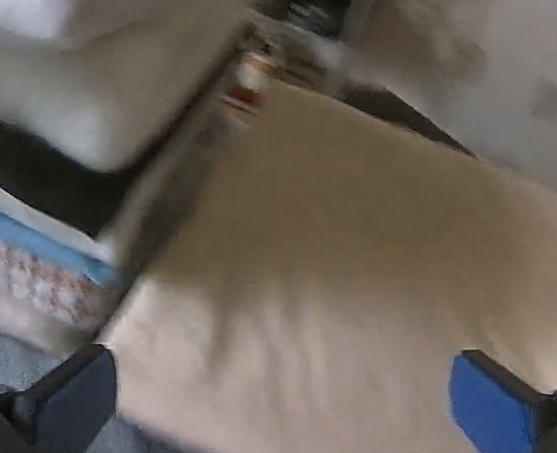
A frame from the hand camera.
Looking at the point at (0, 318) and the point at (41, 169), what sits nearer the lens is the point at (41, 169).
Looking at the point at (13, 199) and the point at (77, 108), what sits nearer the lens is the point at (77, 108).
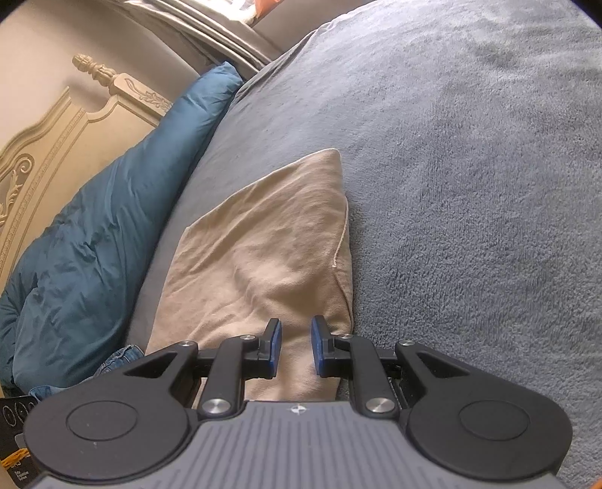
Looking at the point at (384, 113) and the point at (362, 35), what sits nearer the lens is the point at (384, 113).
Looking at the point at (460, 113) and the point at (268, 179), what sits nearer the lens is the point at (460, 113).
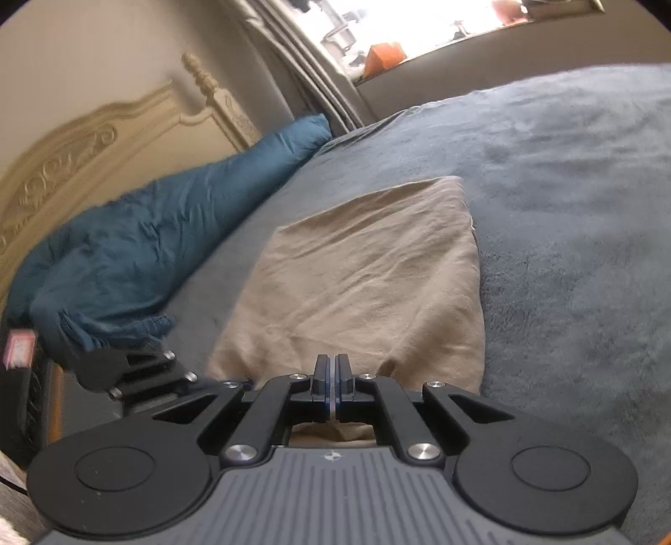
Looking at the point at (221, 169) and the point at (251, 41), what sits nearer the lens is the point at (221, 169).
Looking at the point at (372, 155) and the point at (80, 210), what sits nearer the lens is the point at (372, 155).
